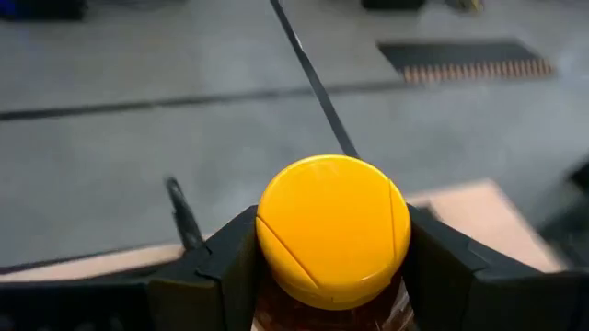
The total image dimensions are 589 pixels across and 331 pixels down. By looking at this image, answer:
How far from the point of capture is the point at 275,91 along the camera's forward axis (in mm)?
1611

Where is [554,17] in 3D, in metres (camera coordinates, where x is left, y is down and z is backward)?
(-2.369, -1.389, -2.755)

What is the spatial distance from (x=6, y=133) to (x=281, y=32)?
1.57 m

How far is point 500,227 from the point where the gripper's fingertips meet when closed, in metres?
0.27

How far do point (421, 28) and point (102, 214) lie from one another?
8.002ft

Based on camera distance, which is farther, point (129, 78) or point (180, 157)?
point (129, 78)

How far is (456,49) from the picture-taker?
2.16 meters

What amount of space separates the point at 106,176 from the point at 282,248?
132.0 centimetres

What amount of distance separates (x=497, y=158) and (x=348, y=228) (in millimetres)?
1690

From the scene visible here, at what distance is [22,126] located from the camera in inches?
50.07

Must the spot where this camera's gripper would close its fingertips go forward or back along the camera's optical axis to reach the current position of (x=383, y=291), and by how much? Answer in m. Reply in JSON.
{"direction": "back", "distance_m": 0.021}

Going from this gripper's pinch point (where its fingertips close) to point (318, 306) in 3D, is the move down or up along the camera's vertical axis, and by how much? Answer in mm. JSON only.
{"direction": "down", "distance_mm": 20}

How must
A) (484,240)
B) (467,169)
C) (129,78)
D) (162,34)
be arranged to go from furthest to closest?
1. (162,34)
2. (129,78)
3. (467,169)
4. (484,240)

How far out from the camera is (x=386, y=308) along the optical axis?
0.09 meters

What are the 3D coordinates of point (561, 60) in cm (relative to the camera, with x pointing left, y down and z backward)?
(-199.2, -81.2, -224.8)

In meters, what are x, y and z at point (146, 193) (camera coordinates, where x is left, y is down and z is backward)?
(0.589, 0.104, -1.135)

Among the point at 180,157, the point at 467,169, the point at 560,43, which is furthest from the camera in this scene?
the point at 560,43

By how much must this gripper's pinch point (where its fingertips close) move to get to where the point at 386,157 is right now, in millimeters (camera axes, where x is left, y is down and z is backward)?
(-389, -60, -1279)

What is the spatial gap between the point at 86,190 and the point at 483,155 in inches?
69.36

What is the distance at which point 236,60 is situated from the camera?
1761 mm

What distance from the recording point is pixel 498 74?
6.565ft

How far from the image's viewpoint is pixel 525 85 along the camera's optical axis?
195.3cm

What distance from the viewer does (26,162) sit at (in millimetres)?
1161

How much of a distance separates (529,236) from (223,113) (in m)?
1.36

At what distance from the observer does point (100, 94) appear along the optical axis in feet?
4.77

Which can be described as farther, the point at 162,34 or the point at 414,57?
the point at 414,57

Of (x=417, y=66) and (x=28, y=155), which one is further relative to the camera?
(x=417, y=66)
